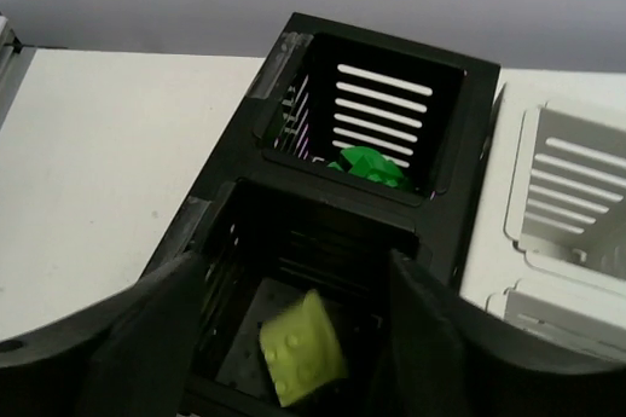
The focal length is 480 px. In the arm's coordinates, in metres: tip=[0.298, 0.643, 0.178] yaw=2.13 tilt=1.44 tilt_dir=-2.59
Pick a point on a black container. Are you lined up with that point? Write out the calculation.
Black container: pixel (284, 225)
Spot straight below the gripper: (293, 348)
Error right in the image ≈ -0.006 m
Error up in the image ≈ 0.044 m
Image right, in the arm's axes = (cos(yaw), sin(yaw)) = (cos(2.13), sin(2.13)) = (-0.531, 0.848)
Image up, in the arm's axes = (-sin(yaw), cos(yaw)) = (-0.848, -0.531)
Move = error right × image right + error up × image up = -0.006 × (-0.531, 0.848) + 0.044 × (-0.848, -0.531) = (-0.034, -0.028) m
New position = tip + move = (0.298, 0.643) + (-0.034, -0.028) = (0.264, 0.615) m
Distance to move = √((-0.034)² + (-0.028)²) = 0.044 m
Lined up (within 0.02 m)? 0.044 ≥ 0.02, so no
